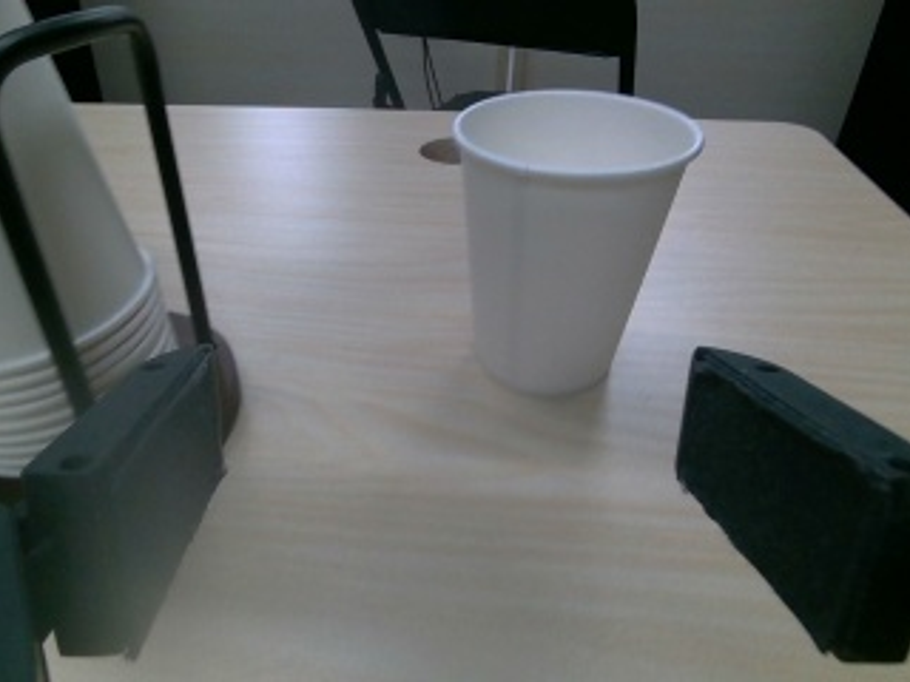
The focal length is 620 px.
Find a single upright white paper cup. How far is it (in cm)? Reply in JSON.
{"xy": [573, 237], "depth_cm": 17.9}
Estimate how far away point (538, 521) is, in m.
0.183
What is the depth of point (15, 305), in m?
0.158
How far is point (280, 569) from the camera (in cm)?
17.3
